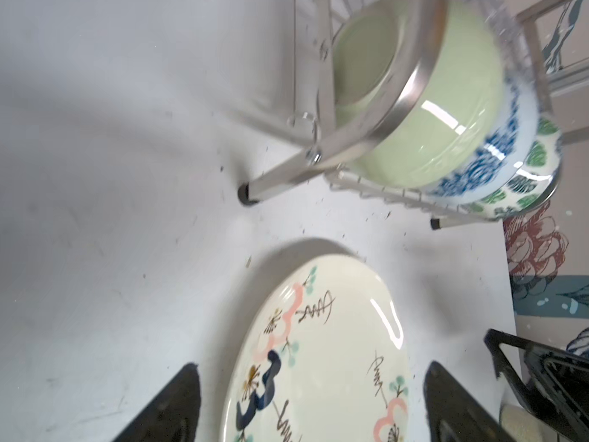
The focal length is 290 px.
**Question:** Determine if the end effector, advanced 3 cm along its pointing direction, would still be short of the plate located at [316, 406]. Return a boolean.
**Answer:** true

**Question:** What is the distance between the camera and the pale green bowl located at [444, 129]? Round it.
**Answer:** Roughly 15 cm from the viewpoint.

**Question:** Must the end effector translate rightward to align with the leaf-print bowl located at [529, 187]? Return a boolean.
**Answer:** true

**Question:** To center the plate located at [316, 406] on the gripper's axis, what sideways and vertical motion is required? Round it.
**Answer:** To line the gripper up with the plate located at [316, 406] in its own frame, it should move 1 cm right and 13 cm down.

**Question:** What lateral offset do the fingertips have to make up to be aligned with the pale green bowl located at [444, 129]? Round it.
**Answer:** 7 cm right, roughly.

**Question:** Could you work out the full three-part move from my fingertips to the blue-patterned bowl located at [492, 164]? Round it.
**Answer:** 14 cm right, 2 cm up and 14 cm forward in the gripper frame.

